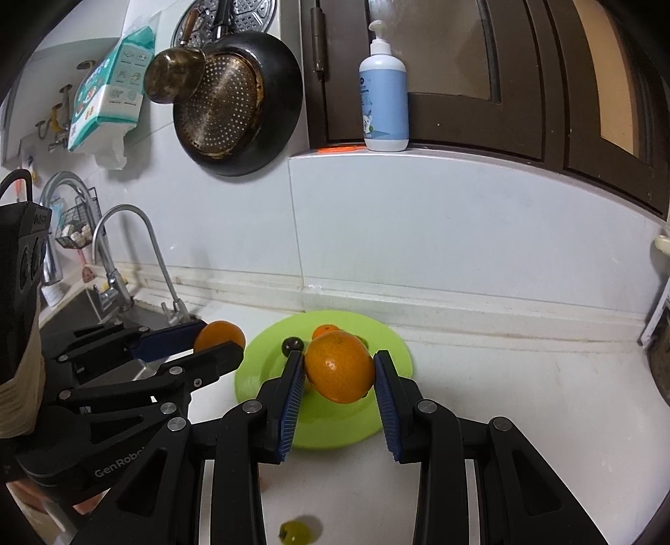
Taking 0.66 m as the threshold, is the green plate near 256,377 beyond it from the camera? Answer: no
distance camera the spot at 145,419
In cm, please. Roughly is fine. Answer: 7 cm
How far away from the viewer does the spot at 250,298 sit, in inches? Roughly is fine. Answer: 18 in
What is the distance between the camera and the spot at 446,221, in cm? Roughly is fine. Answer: 30 cm
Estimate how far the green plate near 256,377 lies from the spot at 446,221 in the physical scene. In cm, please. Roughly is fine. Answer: 31 cm
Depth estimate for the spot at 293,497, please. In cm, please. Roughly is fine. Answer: 18 cm
